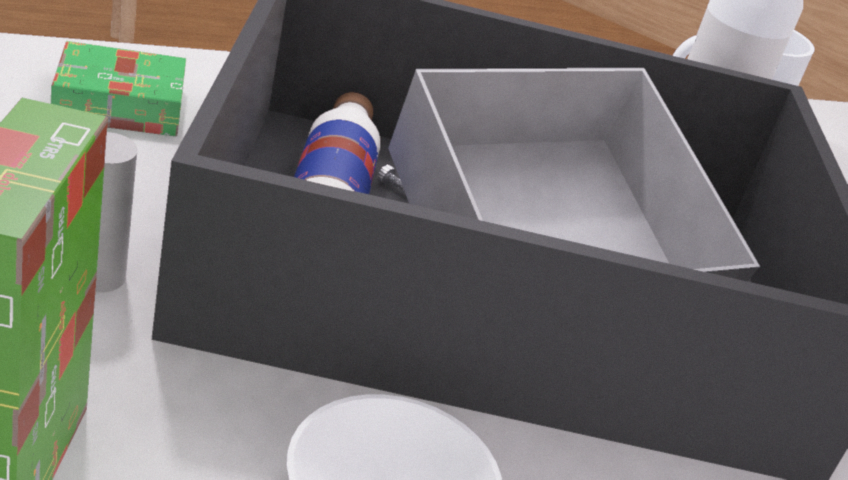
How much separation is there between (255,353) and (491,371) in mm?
134

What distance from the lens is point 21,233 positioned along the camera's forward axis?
40.8 centimetres

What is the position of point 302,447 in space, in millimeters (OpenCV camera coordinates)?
(-61, 104, 562)

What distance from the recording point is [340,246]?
1.946 feet

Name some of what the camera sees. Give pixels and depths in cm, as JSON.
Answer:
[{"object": "box", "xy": [121, 86], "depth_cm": 80.5}]

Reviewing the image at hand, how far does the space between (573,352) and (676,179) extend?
0.646 feet

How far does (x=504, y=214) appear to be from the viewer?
763mm

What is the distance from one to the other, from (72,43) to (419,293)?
39.2cm

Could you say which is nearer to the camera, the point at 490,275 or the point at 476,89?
the point at 490,275

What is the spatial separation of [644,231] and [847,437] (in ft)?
0.690

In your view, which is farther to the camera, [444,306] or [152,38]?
[152,38]

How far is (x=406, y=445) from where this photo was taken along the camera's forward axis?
0.598 meters

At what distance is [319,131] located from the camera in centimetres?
77.7

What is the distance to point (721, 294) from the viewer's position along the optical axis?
0.591 metres

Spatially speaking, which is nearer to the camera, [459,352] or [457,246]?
[457,246]

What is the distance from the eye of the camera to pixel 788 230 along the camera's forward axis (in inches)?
30.59

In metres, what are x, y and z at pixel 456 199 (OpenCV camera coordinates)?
(0.020, -0.024, 0.681)

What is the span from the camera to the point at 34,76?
848 millimetres
